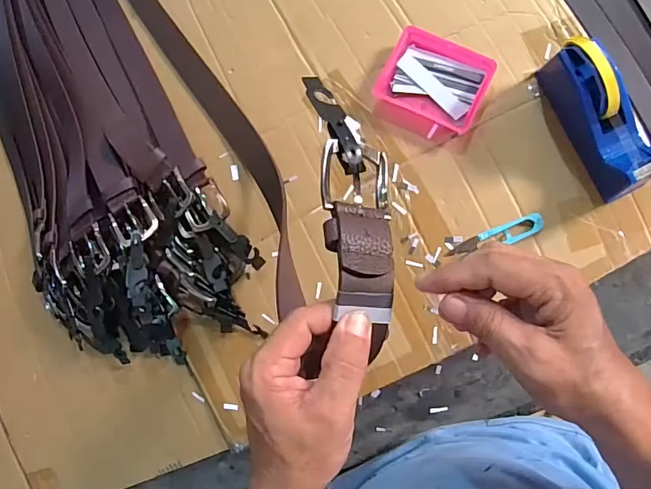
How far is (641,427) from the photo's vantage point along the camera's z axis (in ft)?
0.708

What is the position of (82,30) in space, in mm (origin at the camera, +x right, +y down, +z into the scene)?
(-343, -311, 600)

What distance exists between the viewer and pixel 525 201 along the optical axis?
482mm

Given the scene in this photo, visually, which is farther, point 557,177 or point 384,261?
point 557,177

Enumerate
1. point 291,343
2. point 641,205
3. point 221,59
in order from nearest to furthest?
point 291,343
point 641,205
point 221,59

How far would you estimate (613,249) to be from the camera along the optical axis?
45.8cm

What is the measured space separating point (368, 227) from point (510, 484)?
0.732ft

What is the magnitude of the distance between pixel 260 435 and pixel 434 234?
1.010 feet

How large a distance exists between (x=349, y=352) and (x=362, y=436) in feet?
0.993

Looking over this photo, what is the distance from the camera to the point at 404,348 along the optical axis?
0.502 m

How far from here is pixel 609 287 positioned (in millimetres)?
465

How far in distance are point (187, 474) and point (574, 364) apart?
0.527 metres

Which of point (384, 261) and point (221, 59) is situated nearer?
point (384, 261)

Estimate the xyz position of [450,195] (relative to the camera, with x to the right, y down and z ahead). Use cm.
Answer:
(12.8, -5.2, 49.9)

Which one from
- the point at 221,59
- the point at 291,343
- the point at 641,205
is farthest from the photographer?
the point at 221,59

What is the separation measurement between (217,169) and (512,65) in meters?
0.348

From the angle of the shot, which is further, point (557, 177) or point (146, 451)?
point (146, 451)

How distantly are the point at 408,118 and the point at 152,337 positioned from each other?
0.389m

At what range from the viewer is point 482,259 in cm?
25.3

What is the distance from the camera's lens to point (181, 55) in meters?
0.575

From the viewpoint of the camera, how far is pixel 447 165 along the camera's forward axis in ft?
1.641

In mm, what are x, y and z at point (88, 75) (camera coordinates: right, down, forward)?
(-313, -229, 582)

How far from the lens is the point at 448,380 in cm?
50.7
